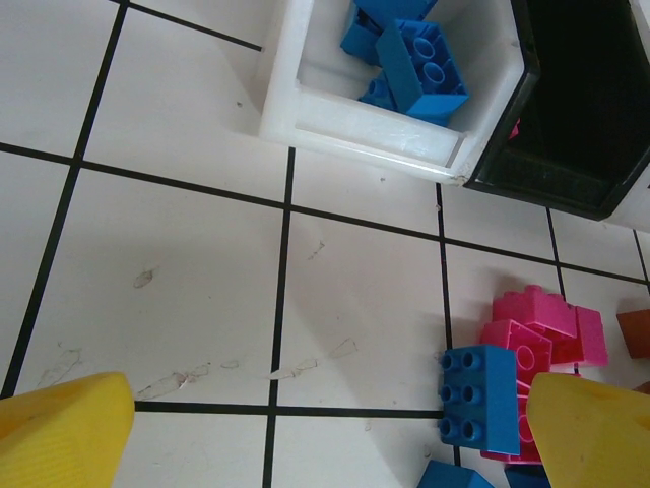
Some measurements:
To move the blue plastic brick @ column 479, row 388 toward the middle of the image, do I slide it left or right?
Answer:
left
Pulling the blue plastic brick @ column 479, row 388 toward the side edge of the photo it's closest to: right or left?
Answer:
right
